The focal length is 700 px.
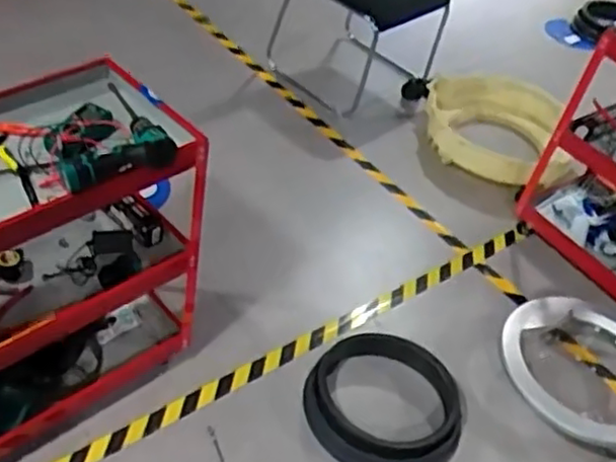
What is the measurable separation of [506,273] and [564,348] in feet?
1.054

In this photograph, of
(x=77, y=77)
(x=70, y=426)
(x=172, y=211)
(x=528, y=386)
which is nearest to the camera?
(x=77, y=77)

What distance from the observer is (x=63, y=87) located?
4.493ft

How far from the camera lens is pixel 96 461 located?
1.554m

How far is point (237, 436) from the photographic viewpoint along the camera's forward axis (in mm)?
1633

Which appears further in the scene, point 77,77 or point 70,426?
point 70,426

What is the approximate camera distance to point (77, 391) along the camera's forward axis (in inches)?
61.83

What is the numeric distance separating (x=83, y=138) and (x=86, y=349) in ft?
1.836

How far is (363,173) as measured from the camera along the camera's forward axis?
93.93 inches

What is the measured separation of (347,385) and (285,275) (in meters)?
0.435

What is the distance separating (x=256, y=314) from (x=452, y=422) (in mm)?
543

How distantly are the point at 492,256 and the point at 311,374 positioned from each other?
77.4 cm

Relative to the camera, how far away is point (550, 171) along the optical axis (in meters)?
2.300

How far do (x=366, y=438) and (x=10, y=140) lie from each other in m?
1.029

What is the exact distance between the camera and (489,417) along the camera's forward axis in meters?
1.760

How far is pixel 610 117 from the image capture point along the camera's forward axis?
206.7 centimetres

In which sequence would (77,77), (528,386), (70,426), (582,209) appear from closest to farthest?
(77,77)
(70,426)
(528,386)
(582,209)

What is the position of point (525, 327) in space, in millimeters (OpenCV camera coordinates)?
(544, 244, 1833)

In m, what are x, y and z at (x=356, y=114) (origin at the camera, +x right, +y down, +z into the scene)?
(0.165, -0.405, 2.481)

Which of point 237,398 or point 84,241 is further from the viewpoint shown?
point 237,398

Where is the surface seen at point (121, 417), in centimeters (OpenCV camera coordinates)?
(-43.8, 43.8, 161.3)

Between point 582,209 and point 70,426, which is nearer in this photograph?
point 70,426

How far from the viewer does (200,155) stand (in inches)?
52.32
